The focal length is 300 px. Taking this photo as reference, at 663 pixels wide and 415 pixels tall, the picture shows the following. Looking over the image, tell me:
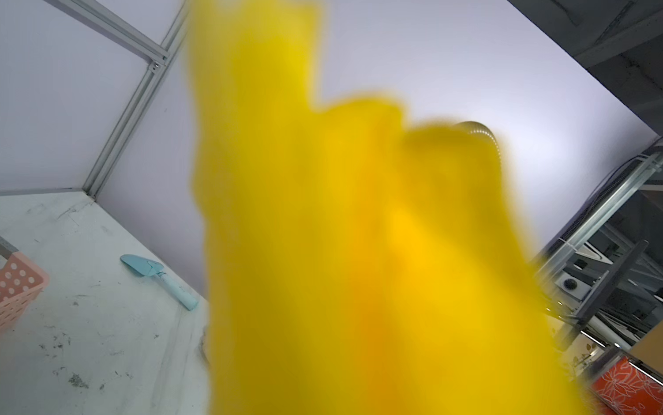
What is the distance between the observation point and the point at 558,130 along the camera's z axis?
0.73 meters

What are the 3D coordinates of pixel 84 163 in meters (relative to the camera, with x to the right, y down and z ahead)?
(-0.643, -0.108, 0.719)

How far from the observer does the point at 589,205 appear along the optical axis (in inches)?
28.93

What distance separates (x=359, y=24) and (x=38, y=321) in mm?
812

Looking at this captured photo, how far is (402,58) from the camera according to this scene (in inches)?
28.32

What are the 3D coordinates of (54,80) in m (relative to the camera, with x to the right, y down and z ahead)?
(-0.530, -0.226, 0.528)

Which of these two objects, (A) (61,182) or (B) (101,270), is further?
(A) (61,182)

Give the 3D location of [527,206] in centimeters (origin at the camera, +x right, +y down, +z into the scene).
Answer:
(45.7, 0.1, 75.1)

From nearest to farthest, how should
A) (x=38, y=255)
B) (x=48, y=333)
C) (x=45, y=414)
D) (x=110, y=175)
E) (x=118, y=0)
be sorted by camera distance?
(x=45, y=414) < (x=48, y=333) < (x=38, y=255) < (x=118, y=0) < (x=110, y=175)

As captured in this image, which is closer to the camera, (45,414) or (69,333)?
(45,414)

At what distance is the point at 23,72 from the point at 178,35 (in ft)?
1.09

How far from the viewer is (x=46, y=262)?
490 mm

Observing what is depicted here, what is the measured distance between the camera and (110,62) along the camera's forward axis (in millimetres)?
610

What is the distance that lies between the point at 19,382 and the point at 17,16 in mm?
501

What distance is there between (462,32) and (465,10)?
40mm

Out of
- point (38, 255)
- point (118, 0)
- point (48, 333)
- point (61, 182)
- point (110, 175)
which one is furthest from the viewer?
point (110, 175)

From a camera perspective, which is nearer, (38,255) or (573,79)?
(38,255)

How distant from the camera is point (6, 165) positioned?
53.9 cm

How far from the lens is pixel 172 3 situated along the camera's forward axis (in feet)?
2.17

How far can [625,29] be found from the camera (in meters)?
2.45

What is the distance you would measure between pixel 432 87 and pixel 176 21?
62.3 centimetres

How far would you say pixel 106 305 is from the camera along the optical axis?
515 millimetres

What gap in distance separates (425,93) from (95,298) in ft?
2.62
